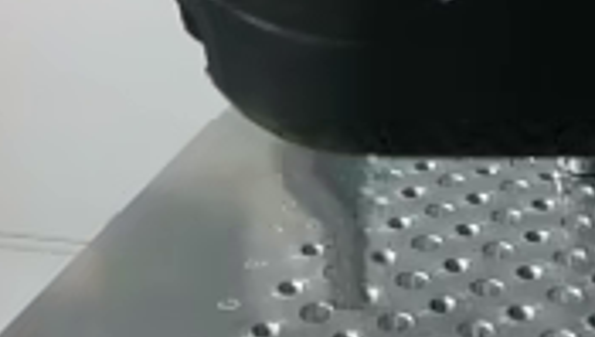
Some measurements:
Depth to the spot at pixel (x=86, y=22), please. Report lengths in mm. It's about 1449 millimetres away.
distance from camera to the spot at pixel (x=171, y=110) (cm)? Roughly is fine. Roughly 148 centimetres.
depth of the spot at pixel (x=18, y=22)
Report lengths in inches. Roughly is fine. About 58 inches from the camera.
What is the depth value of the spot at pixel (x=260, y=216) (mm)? Depth: 304 millimetres.
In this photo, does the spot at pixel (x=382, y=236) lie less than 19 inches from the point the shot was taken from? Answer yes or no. Yes.
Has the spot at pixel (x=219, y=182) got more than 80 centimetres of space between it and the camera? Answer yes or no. No.
